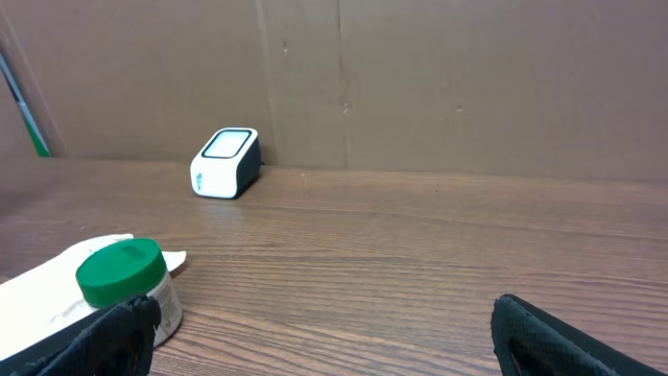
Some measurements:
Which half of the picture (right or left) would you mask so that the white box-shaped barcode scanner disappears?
left
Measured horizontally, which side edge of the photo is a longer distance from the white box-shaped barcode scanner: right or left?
right
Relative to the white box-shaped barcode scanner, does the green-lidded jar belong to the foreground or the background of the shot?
the foreground
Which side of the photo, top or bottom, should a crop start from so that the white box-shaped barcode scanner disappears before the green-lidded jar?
top
